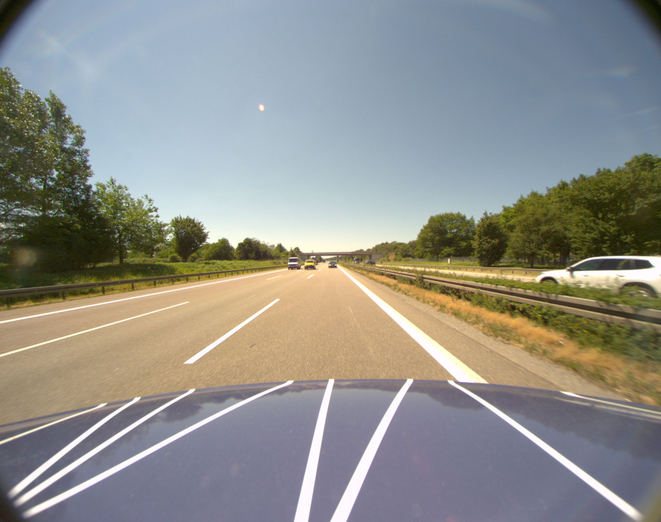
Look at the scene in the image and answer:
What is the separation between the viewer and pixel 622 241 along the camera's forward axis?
20.7 meters

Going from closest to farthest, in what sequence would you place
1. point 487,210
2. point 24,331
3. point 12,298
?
point 24,331, point 12,298, point 487,210

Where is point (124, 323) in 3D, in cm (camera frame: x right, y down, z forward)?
(-624, 178, 696)

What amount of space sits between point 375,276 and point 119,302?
16110mm

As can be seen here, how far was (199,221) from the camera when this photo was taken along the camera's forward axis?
37279 mm

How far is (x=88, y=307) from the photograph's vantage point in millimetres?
10018

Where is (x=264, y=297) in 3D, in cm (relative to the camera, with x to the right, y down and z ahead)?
(-326, 162, 1124)

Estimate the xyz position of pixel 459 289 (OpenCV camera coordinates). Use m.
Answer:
(4.12, 0.85, 7.48)

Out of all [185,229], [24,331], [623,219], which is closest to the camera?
[24,331]

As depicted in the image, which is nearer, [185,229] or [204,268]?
[204,268]

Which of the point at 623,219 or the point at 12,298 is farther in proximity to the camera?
the point at 623,219

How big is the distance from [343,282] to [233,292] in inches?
293

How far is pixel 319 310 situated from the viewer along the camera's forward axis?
782 centimetres

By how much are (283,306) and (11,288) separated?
14093 millimetres

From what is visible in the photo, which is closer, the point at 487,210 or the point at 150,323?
the point at 150,323

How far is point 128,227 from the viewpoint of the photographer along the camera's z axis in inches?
862

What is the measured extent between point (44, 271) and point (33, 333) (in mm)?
14012

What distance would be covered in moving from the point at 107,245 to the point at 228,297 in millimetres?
16318

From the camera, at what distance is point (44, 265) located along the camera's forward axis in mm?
15239

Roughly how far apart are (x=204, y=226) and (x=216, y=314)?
117 feet

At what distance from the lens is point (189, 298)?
11507 mm

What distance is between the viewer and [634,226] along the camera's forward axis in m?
20.8

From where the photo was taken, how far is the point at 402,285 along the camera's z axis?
13212 mm
